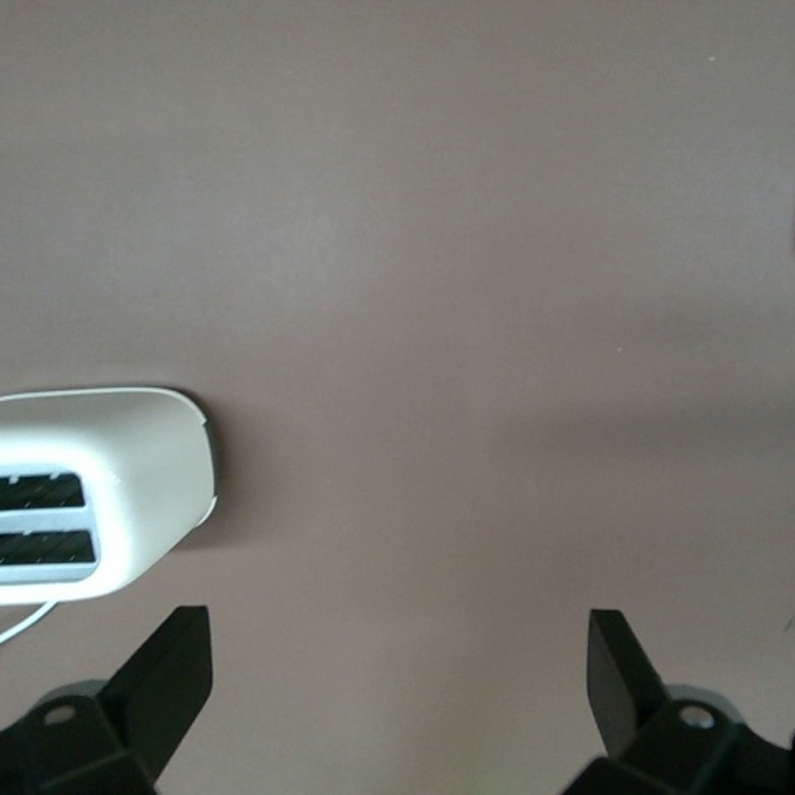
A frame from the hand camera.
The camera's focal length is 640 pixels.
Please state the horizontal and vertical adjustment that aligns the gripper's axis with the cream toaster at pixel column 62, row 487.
27.8cm to the left, 3.0cm down

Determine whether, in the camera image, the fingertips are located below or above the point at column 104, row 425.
below

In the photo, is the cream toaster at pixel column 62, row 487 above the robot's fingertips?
yes

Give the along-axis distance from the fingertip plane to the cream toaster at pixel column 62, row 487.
32.1cm

